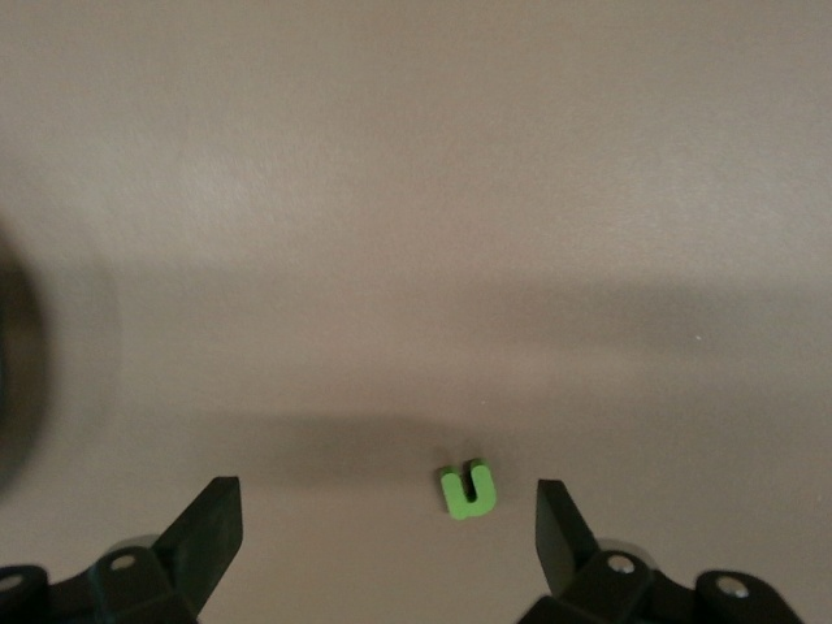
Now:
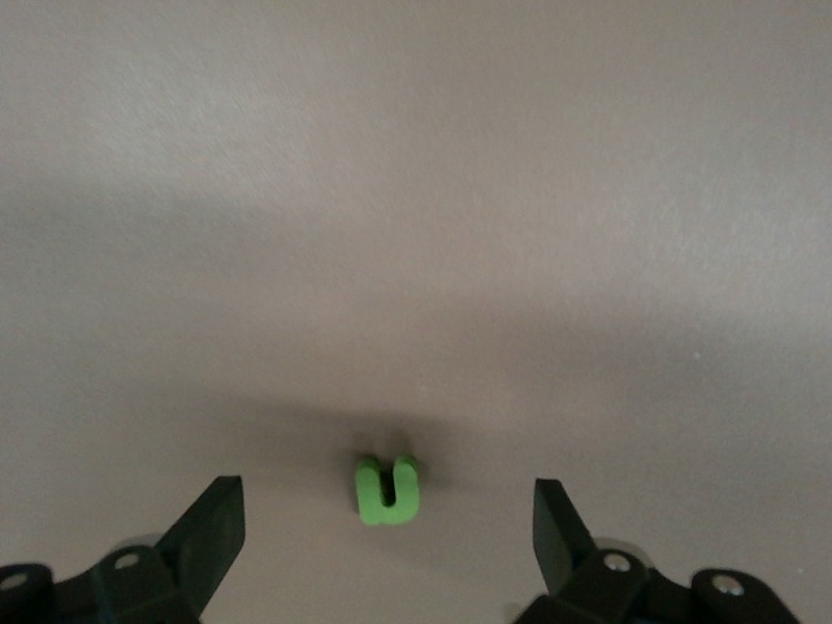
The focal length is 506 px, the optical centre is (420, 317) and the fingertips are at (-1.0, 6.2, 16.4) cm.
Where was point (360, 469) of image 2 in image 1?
[444, 475]
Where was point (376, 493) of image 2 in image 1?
[460, 492]
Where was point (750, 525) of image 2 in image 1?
[770, 468]
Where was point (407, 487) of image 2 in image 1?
[484, 483]
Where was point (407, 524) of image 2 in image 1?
[490, 514]
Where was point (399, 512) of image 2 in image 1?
[481, 505]
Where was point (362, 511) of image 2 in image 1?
[451, 509]
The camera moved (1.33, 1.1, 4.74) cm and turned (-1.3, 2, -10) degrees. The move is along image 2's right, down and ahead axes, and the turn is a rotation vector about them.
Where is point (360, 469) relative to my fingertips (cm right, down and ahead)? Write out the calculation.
Match in image 1: (444, 475)
Lens distortion: small
Without the rotation = (444, 475) rotated by (1.3, -2, 10) degrees = (400, 463)
Disparity in x = 400 - 360 = 40 px
Pixels from centre = 400 - 420 = -20 px
Depth = (focal length * move right - pixels from centre * move ahead) / disparity = (506 * 1.33 - (-20) * 4.74) / 40 = (672.98 - (-94.8)) / 40 = 767.78 / 40 = 19.2 cm
Right of the camera = (x - centre x) * depth / focal length = (360 - 420) * 19.2 / 506 = -2.3 cm
Down from the camera = (y - centre y) * depth / focal length = (469 - 317) * 19.2 / 506 = 5.8 cm
From the fingertips = (right, down, depth) - fingertips = (-2.3, 5.8, 19.2) - (-1.0, 6.2, 16.4) = (-1.3, -0.4, 2.8) cm
Between the fingers? no
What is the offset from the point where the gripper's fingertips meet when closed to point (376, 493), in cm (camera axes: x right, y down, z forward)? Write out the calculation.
Match in image 1: (460, 492)
Lens distortion: small
Without the rotation = (460, 492) rotated by (1.3, -2, 10) degrees = (412, 482)
Disparity in x = 412 - 376 = 36 px
Pixels from centre = 412 - 420 = -8 px
Depth = (focal length * move right - pixels from centre * move ahead) / disparity = (506 * 1.33 - (-8) * 4.74) / 36 = (672.98 - (-37.92)) / 36 = 710.9 / 36 = 19.7 cm
Right of the camera = (x - centre x) * depth / focal length = (376 - 420) * 19.7 / 506 = -1.7 cm
Down from the camera = (y - centre y) * depth / focal length = (493 - 317) * 19.7 / 506 = 6.9 cm
From the fingertips = (right, down, depth) - fingertips = (-1.7, 6.9, 19.7) - (-1.0, 6.2, 16.4) = (-0.7, 0.7, 3.3) cm
Between the fingers? no
